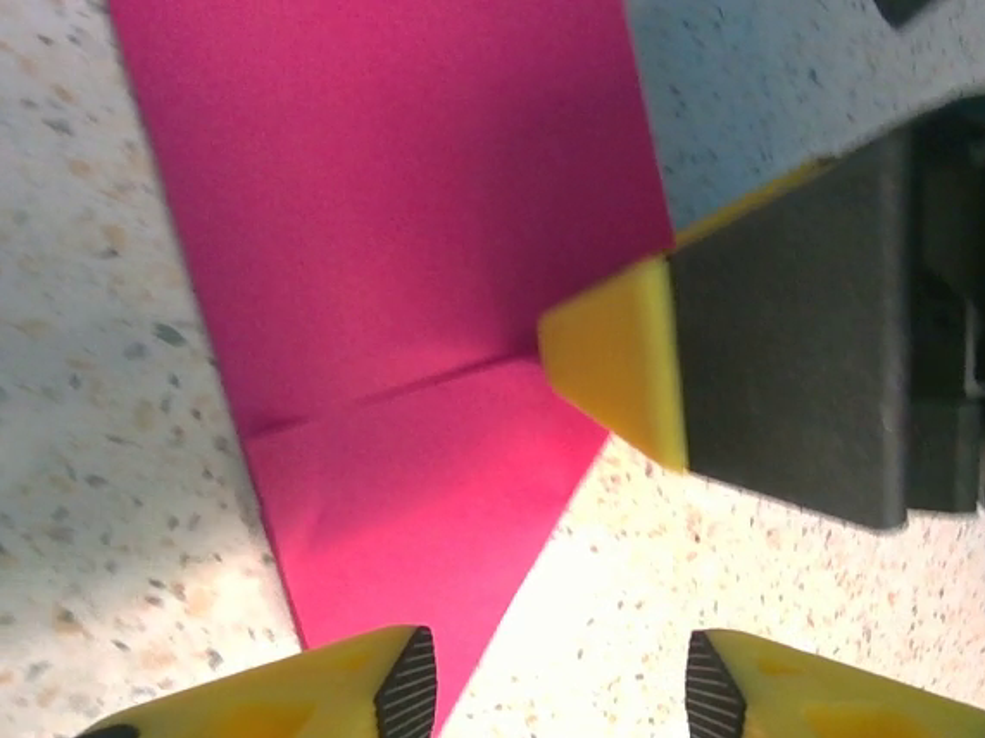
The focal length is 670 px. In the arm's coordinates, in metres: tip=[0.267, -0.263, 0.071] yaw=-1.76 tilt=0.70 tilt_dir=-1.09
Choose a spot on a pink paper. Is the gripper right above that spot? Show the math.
Pink paper: pixel (397, 176)
Spot straight below the gripper: (411, 560)
Error right in the picture ≈ -0.002 m
Error up in the picture ≈ 0.080 m
Picture right, in the arm's axes = (cos(yaw), sin(yaw)) = (cos(-1.76), sin(-1.76)) = (-0.188, -0.982)
Picture up, in the arm's axes = (-sin(yaw), cos(yaw)) = (0.982, -0.188)
Move = error right × picture right + error up × picture up = -0.002 × (-0.188, -0.982) + 0.080 × (0.982, -0.188) = (0.079, -0.013) m
New position = tip + move = (0.267, -0.263) + (0.079, -0.013) = (0.346, -0.276) m
Length of the move = √(0.079² + (-0.013)²) = 0.080 m
Lined up (within 0.02 m)? 0.080 ≥ 0.02, so no
